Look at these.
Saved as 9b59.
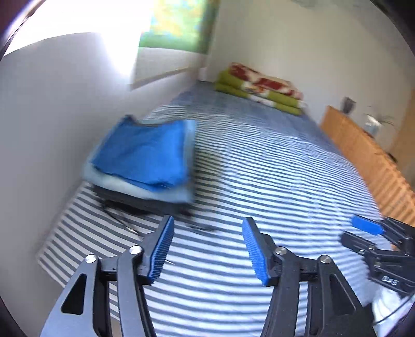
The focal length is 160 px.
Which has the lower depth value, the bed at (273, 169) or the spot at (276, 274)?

I'd say the spot at (276, 274).

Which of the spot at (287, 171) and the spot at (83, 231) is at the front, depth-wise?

It looks like the spot at (83, 231) is nearer.

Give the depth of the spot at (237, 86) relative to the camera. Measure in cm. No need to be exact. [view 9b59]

Depth: 130 cm.

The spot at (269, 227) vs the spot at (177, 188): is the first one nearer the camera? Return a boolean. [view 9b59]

False

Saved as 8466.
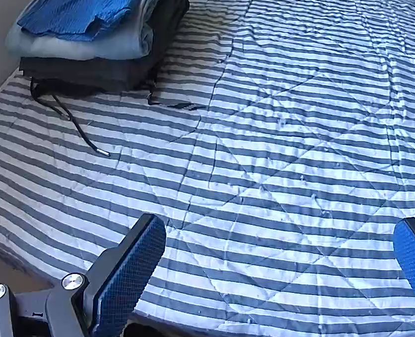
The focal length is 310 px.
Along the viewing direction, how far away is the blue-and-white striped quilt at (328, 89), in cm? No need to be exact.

42 cm.

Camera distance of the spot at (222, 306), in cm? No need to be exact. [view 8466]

Its depth is about 26 cm.

